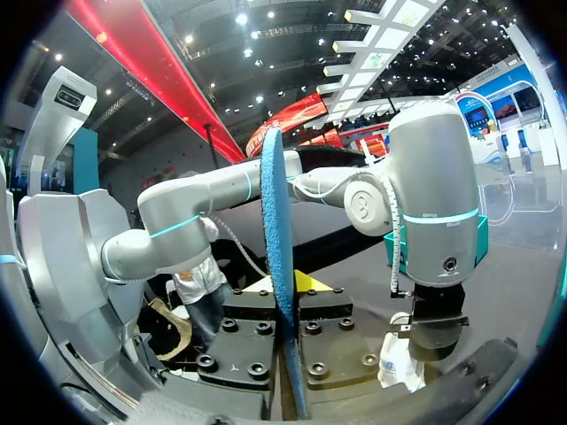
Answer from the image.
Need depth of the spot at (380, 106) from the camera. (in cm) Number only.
698
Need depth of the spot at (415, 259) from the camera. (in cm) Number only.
16
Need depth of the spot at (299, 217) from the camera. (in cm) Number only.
267
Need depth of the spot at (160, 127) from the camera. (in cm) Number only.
519
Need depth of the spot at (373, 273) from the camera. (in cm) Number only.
72
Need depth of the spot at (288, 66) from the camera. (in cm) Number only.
516
